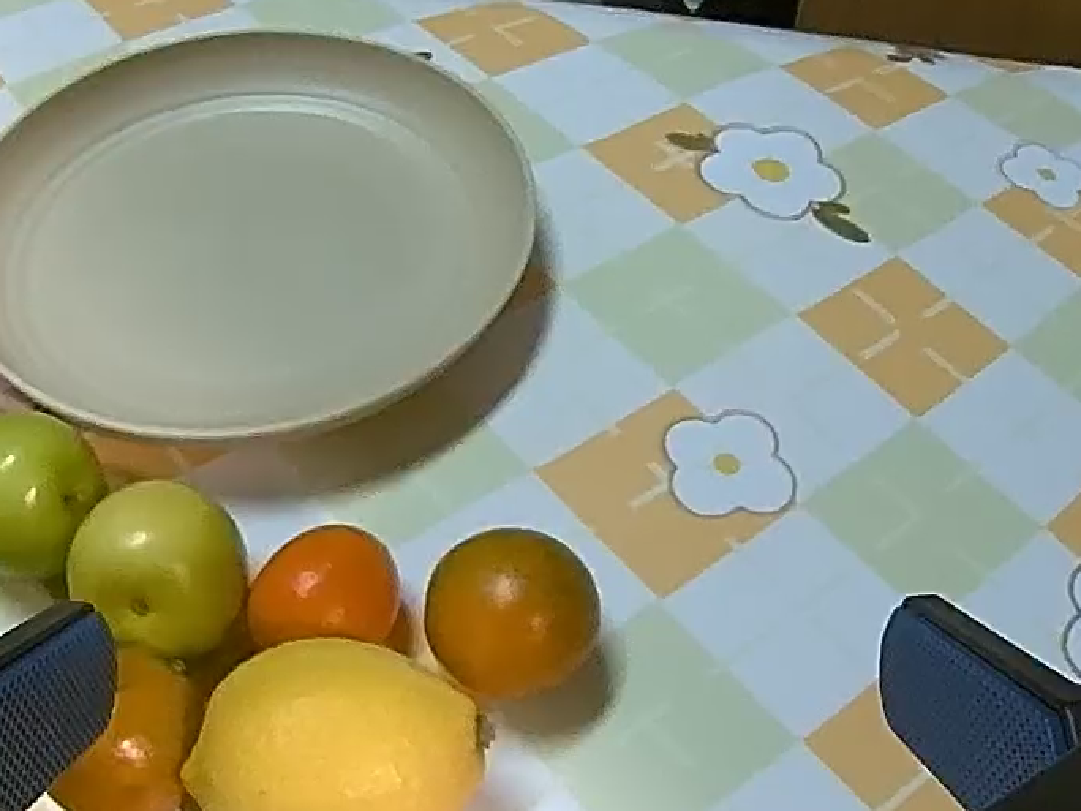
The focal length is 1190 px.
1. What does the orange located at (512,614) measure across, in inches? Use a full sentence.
The physical width of the orange located at (512,614) comes out to 1.6 in.
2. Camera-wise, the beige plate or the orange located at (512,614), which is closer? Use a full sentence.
In the depth comparison of the beige plate and the orange located at (512,614), the closer one is the orange.
